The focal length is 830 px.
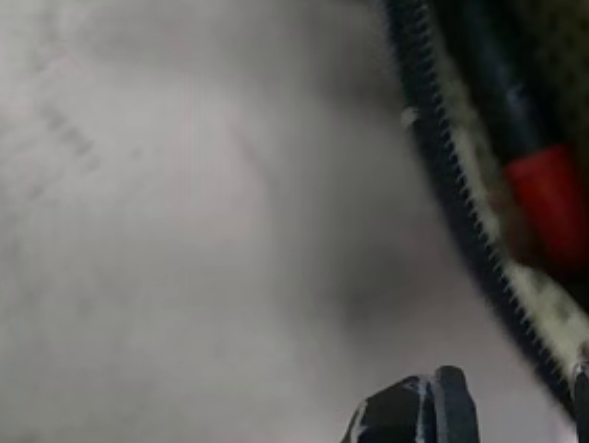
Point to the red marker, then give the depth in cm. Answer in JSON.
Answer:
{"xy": [523, 157], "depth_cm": 17.7}

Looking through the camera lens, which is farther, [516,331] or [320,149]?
[320,149]

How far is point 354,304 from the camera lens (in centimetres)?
17.2

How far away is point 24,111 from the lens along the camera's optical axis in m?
0.143

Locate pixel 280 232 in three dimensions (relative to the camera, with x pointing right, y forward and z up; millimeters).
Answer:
(-2, 166, -2)

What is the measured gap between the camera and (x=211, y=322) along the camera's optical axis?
0.152 m

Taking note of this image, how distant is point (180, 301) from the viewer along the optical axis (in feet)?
0.490

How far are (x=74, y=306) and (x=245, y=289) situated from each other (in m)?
0.032

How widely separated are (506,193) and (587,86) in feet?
0.097

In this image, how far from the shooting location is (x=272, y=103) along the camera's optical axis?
0.174 m

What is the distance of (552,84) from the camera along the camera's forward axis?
17.5cm

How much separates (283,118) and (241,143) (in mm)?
13

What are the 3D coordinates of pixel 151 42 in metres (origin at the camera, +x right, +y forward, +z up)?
(-0.025, 0.161, 0.032)

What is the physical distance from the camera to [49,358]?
0.134 m

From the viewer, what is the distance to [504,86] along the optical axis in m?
0.177

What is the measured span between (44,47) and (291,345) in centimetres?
6.7

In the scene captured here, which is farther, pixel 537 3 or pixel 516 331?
pixel 537 3
